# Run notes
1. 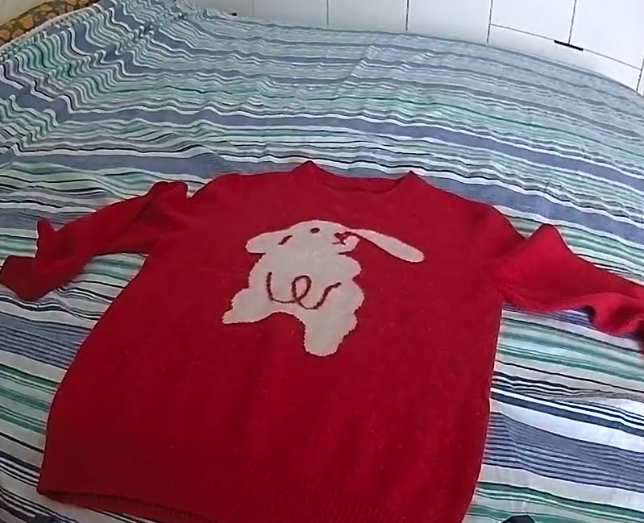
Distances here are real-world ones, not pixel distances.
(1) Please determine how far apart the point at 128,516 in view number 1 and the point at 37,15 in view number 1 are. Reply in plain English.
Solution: The distance of the point at 128,516 in view number 1 from the point at 37,15 in view number 1 is about 55.9 inches.
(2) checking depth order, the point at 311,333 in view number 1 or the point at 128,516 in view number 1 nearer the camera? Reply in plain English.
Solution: From the camera's viewpoint, the closer of the point at 311,333 in view number 1 and the point at 128,516 in view number 1 is the point at 128,516 in view number 1.
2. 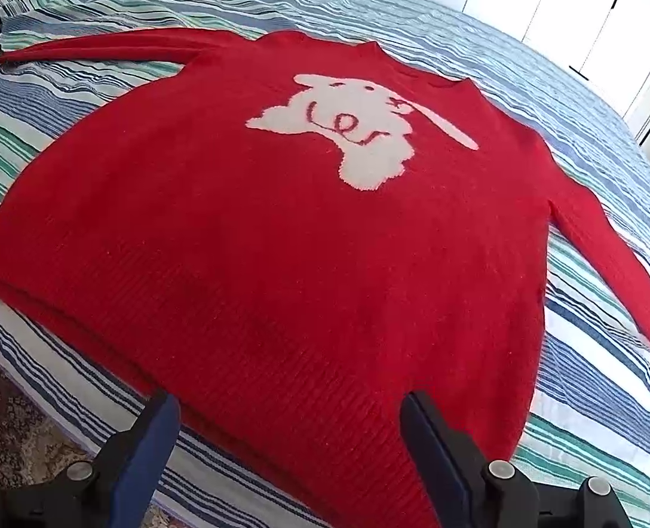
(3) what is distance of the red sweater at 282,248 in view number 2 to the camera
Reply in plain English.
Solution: The z-distance from the camera to the red sweater at 282,248 in view number 2 is 6.8 inches.
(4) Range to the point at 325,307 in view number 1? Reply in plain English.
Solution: Measured from the camera, the point at 325,307 in view number 1 is 17.5 inches away.
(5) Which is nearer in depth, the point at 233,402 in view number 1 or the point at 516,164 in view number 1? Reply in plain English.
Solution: Out of the point at 233,402 in view number 1 and the point at 516,164 in view number 1, closest to the camera is the point at 233,402 in view number 1.
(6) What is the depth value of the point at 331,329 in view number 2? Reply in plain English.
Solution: The distance from the camera to the point at 331,329 in view number 2 is 6.0 inches.
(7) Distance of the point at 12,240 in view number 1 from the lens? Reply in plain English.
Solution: The depth at the point at 12,240 in view number 1 is 22.2 inches.
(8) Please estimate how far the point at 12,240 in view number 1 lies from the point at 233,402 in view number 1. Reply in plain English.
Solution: The segment joining the point at 12,240 in view number 1 and the point at 233,402 in view number 1 has a length of 16.9 inches.
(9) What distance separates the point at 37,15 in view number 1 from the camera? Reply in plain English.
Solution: The point at 37,15 in view number 1 is at a depth of 44.7 inches.
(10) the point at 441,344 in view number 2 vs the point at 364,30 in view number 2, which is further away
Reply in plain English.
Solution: As for the point at 441,344 in view number 2 and the point at 364,30 in view number 2, the farther away is the point at 364,30 in view number 2.
